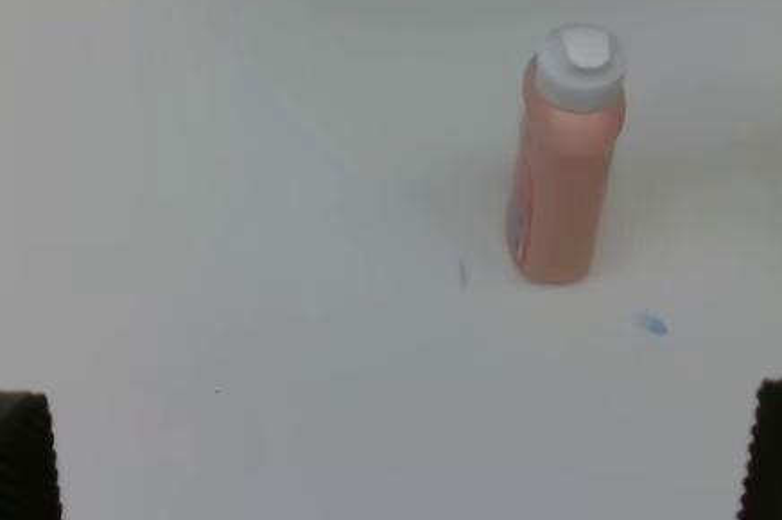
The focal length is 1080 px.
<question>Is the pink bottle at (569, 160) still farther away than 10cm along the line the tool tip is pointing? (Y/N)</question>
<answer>Y</answer>
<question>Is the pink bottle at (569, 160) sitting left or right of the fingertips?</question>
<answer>right</answer>
